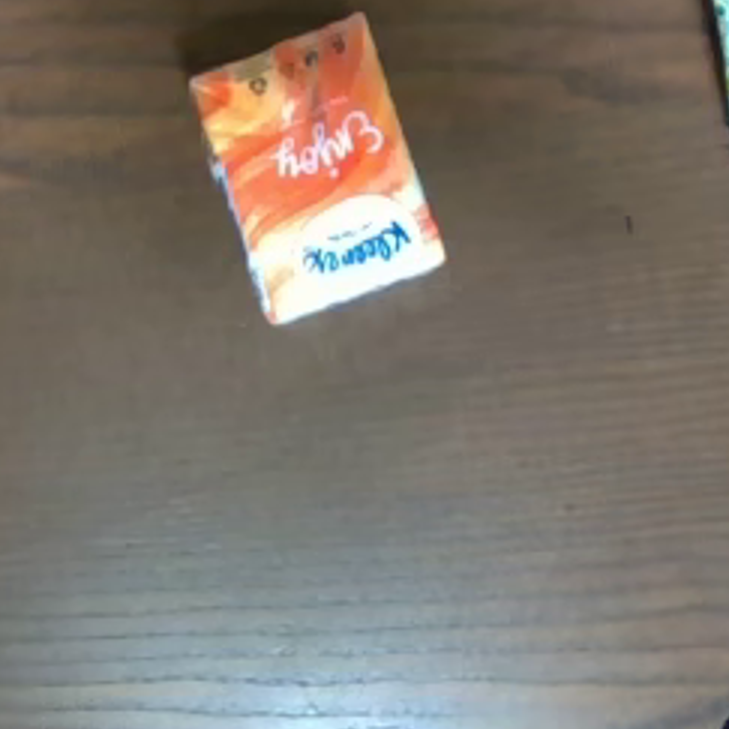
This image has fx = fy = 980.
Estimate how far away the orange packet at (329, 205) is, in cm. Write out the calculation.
Real size ≈ 7.3 cm
Edge pixels: (273, 47), (361, 293)
Size in pixels = √((361 - 273)² + (293 - 47)²) = 261 px
Depth = focal length × real size / size in pixels = 980 × 7.3 / 261 = 27.4 cm
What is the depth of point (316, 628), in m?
0.305
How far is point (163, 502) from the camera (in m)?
0.307
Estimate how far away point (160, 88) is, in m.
0.304
